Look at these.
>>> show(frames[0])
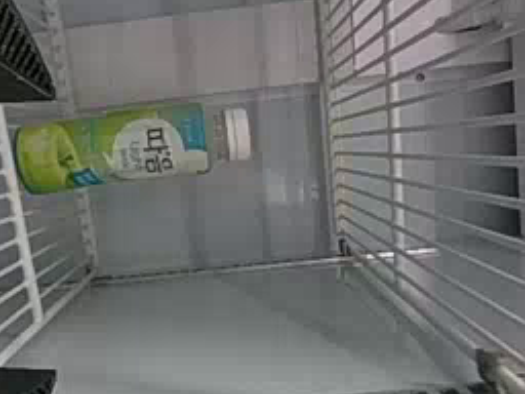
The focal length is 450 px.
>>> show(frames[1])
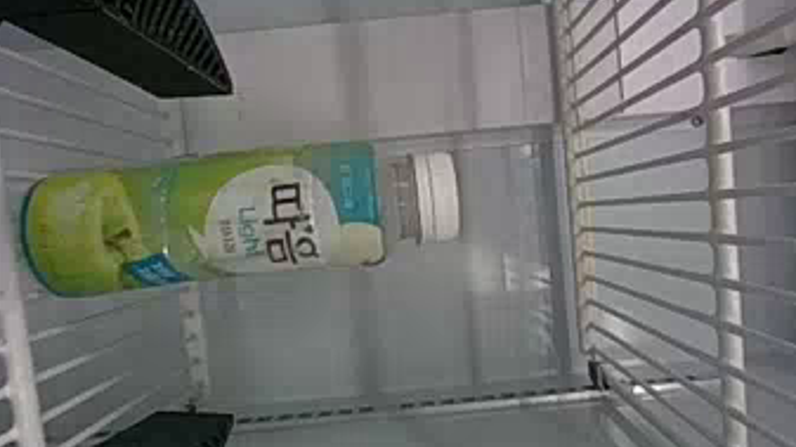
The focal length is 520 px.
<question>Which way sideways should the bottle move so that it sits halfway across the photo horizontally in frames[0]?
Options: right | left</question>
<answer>right</answer>
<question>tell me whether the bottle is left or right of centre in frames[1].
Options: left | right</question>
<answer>left</answer>
